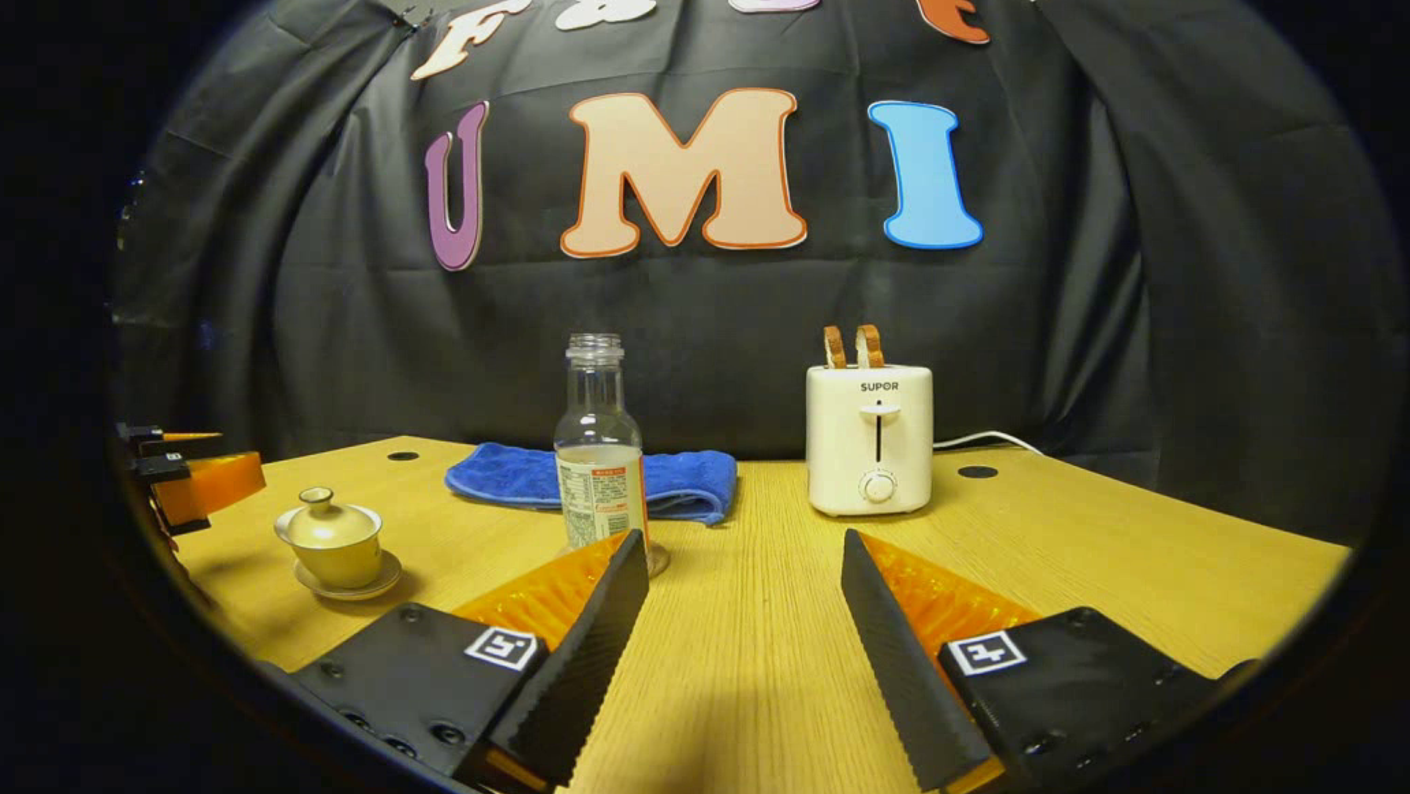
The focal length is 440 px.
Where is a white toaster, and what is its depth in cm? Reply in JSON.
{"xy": [871, 402], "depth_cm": 39.2}
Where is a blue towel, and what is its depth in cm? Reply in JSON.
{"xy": [506, 473], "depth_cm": 46.4}
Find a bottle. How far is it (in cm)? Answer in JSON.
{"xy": [597, 439], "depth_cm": 26.3}
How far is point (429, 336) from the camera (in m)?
0.653
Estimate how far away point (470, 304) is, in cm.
64.8
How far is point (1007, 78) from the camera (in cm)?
59.0
